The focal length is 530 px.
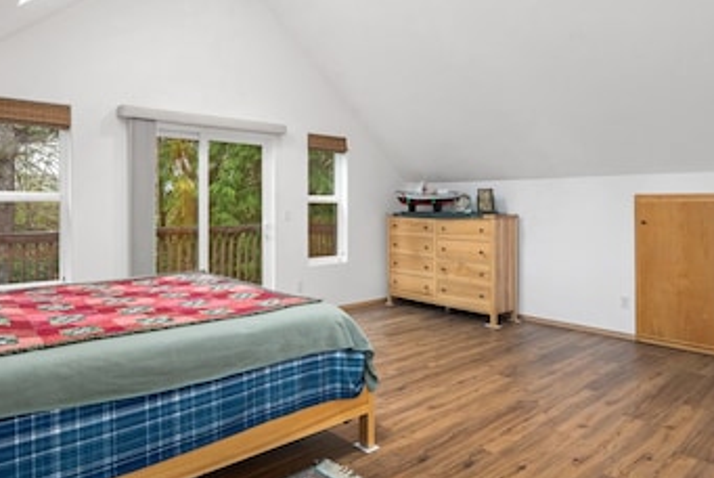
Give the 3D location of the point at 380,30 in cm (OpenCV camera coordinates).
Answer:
(20, -176, 437)

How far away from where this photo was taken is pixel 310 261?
5382 mm

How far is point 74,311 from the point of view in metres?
2.50

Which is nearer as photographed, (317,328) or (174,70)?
(317,328)

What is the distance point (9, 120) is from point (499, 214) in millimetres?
4104

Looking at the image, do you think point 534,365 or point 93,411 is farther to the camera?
point 534,365

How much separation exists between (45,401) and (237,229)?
3.31 m

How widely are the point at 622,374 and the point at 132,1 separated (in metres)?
4.50

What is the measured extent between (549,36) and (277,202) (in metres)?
2.77

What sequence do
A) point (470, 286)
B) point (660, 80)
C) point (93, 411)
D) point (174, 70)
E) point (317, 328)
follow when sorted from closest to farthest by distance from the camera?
point (93, 411), point (317, 328), point (660, 80), point (174, 70), point (470, 286)

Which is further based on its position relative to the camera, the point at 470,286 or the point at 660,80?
the point at 470,286

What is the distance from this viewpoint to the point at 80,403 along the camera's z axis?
175cm

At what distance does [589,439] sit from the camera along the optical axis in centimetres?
267

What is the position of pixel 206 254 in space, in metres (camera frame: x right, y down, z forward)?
(-1.31, 0.12, 4.71)

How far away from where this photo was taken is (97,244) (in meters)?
4.03

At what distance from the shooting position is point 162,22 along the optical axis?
4.22 metres

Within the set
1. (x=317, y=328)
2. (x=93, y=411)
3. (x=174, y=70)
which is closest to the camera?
(x=93, y=411)

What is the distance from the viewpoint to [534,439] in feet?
8.75

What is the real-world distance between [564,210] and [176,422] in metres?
4.03

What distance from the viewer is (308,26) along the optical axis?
4.81m

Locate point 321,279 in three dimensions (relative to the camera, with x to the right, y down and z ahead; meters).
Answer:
(-0.35, 0.39, 5.42)

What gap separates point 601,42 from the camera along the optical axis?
3.46 metres

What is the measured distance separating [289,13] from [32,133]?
237cm
